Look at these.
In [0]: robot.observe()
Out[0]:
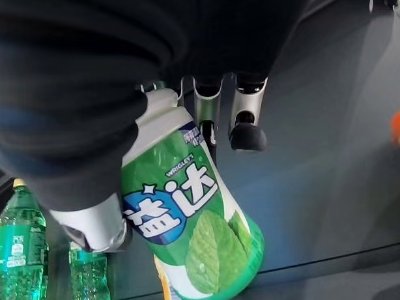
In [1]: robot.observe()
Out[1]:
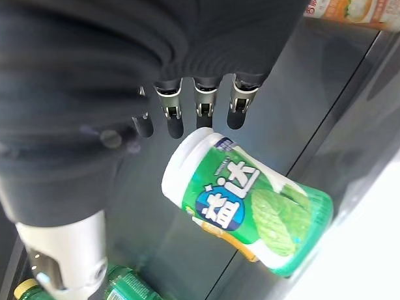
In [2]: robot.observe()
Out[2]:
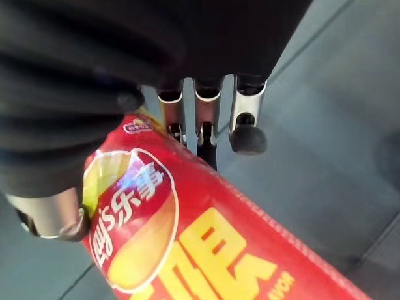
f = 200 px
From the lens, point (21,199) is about 6.9 cm away.
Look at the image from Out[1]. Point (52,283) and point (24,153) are 4.6 cm apart.
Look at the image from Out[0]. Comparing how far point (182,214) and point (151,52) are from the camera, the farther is point (182,214).
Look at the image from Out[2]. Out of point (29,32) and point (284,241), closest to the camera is point (29,32).
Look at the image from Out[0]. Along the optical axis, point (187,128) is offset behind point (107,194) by 2.9 cm.
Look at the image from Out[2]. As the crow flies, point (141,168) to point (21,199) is 4.5 cm.
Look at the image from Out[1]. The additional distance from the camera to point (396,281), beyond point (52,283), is 2.2 cm.
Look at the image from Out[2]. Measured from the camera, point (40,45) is 4.3 cm away.
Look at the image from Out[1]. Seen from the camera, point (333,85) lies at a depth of 33.8 cm.
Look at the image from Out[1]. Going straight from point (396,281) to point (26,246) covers 13.8 cm.
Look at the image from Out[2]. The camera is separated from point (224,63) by 7.9 cm.
